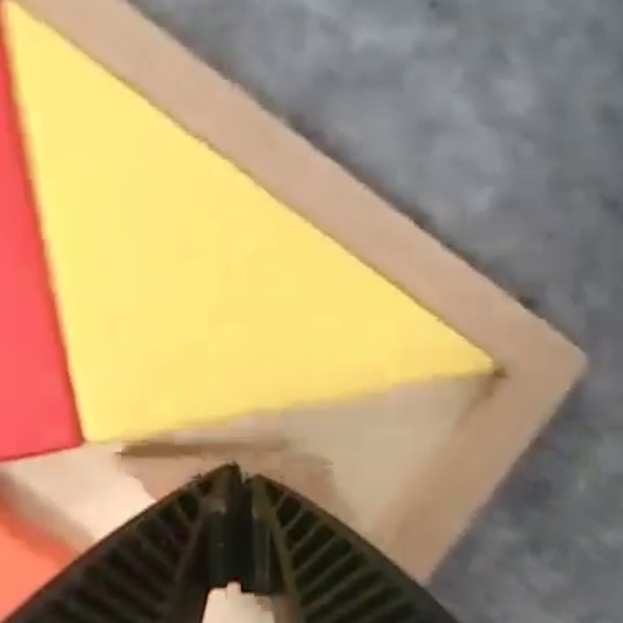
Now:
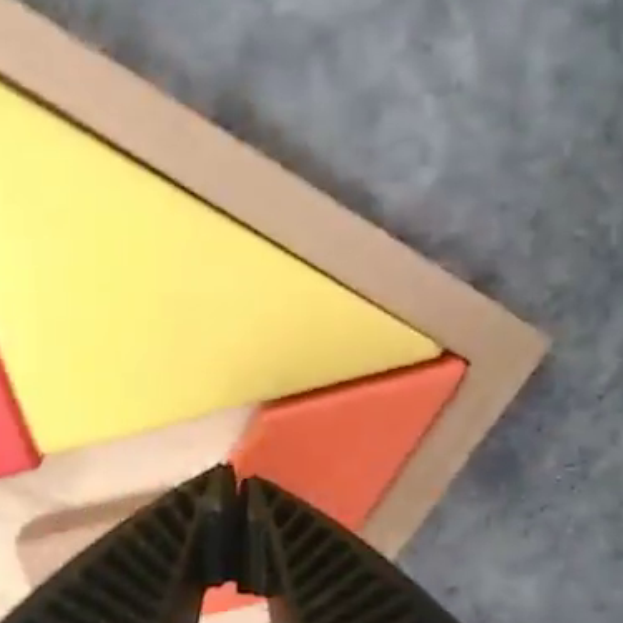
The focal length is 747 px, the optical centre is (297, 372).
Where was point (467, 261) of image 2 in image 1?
[516, 282]
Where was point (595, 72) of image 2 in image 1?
out of view
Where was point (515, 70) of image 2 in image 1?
[561, 110]
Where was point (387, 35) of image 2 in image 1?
[449, 71]
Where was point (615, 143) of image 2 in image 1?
out of view
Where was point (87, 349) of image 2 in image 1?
[152, 334]
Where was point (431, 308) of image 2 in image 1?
[483, 316]
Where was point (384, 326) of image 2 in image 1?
[439, 331]
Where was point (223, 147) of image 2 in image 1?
[301, 150]
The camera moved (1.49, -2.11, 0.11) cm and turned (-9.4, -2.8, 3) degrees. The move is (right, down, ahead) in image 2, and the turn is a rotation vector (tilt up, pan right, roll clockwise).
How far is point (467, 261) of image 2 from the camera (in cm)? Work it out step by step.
Match in image 1: (516, 282)
Lens distortion: small
With the camera's turn undone = (516, 282) rotated by (9.4, 2.8, -3) degrees = (556, 138)
Disparity in y = 138 - 261 = -123 px
Pixels from centre = 138 - 372 = -234 px
Depth = (focal length * move down - pixels from centre * move ahead) / disparity = (747 * (-2.11) - (-234) * 0.11) / (-123) = (-1576.17 - (-25.74)) / (-123) = -1550.43 / (-123) = 12.6 cm
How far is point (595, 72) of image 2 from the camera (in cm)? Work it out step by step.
Match in image 1: out of view, so can't triangulate
Depth by eye: about 11.8 cm
